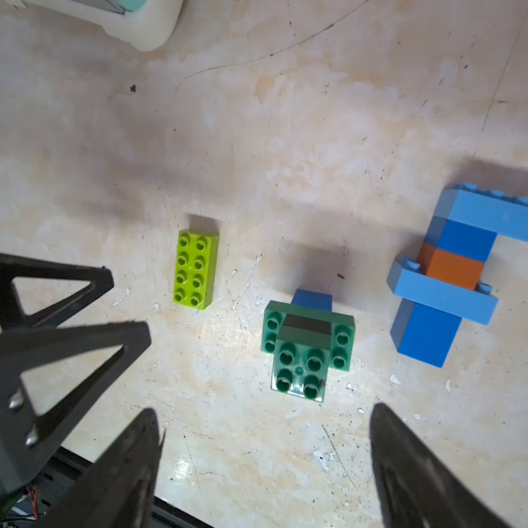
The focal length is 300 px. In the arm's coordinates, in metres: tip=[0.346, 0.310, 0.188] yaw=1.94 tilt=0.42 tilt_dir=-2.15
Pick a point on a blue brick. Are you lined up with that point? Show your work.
Blue brick: at (526, 221)
Where the gripper would land: (307, 306)
Error right in the image ≈ 0.135 m
Error up in the image ≈ 0.059 m
Image right, in the arm's axes = (cos(yaw), sin(yaw)) = (cos(1.94), sin(1.94)) = (-0.361, 0.933)
Image up, in the arm's axes = (-sin(yaw), cos(yaw)) = (-0.933, -0.361)
Move = error right × image right + error up × image up = 0.135 × (-0.361, 0.933) + 0.059 × (-0.933, -0.361) = (-0.104, 0.105) m
Goal = tip + move = (0.346, 0.310) + (-0.104, 0.105) = (0.242, 0.415) m
Distance to move = √((-0.104)² + 0.105²) = 0.148 m
Lined up (within 0.02 m)? 0.148 ≥ 0.02, so no
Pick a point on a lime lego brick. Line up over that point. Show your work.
Lime lego brick: at (197, 246)
Where the gripper would land: (307, 306)
Error right in the image ≈ -0.099 m
Error up in the image ≈ 0.034 m
Image right, in the arm's axes = (cos(yaw), sin(yaw)) = (cos(1.94), sin(1.94)) = (-0.361, 0.933)
Image up, in the arm's axes = (-sin(yaw), cos(yaw)) = (-0.933, -0.361)
Move = error right × image right + error up × image up = -0.099 × (-0.361, 0.933) + 0.034 × (-0.933, -0.361) = (0.004, -0.105) m
Goal = tip + move = (0.346, 0.310) + (0.004, -0.105) = (0.350, 0.205) m
Distance to move = √(0.004² + (-0.105)²) = 0.105 m
Lined up already (within 0.02 m)? 0.105 ≥ 0.02, so no
